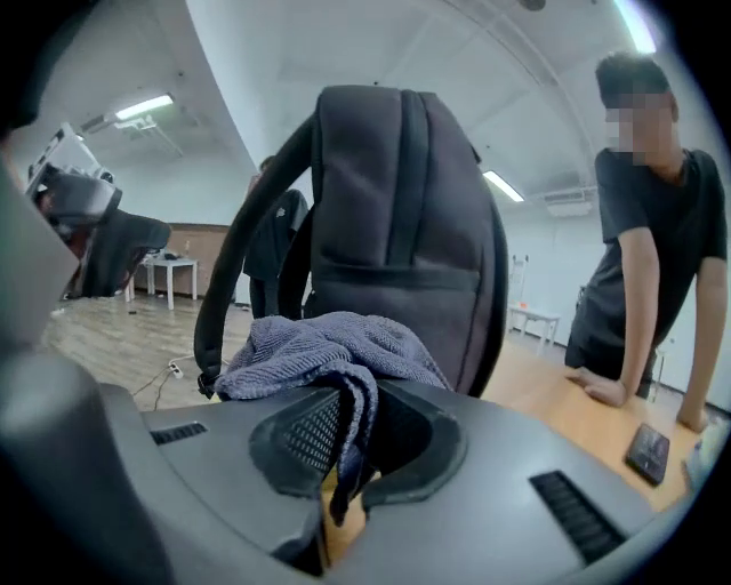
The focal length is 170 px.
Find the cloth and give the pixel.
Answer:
(330, 349)

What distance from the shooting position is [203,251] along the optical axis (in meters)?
2.45

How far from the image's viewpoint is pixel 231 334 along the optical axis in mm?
1744

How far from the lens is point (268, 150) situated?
2027mm

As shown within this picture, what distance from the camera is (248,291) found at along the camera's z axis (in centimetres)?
276.2

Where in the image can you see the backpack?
(400, 218)

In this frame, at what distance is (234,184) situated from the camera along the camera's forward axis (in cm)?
235.2
